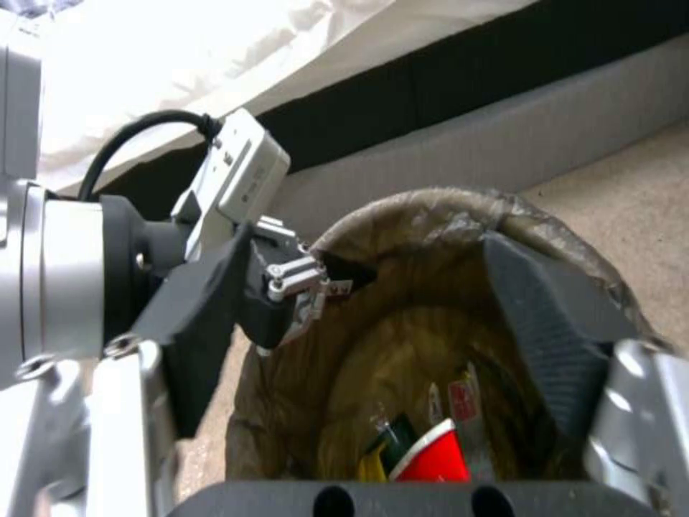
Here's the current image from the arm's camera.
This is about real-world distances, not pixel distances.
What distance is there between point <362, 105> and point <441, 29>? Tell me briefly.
The estimated distance from point <441, 29> to point <362, 105> is 0.191 metres.

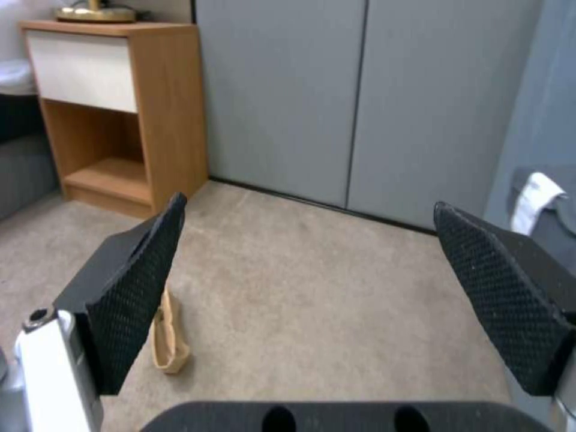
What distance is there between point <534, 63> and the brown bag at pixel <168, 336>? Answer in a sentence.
The estimated distance from the brown bag at pixel <168, 336> to point <534, 63> is 0.867 metres.

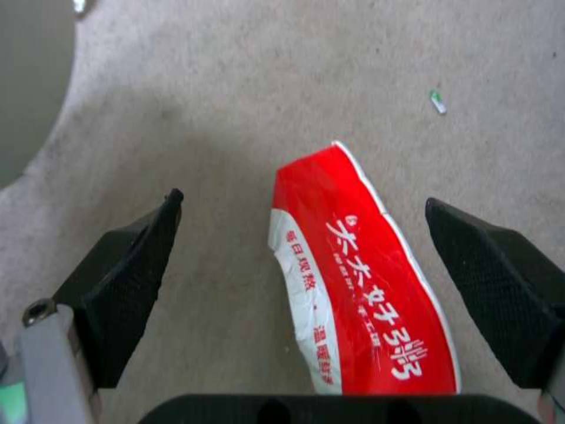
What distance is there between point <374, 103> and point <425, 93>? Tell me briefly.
The estimated distance from point <425, 93> to point <374, 103> is 0.046 metres.

